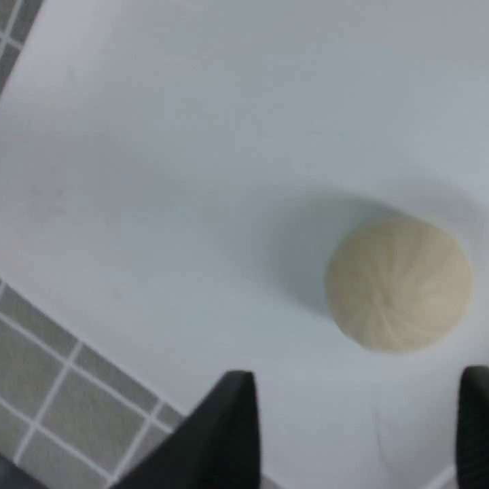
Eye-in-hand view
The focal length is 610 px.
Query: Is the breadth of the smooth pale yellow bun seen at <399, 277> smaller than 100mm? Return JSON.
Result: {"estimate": true}
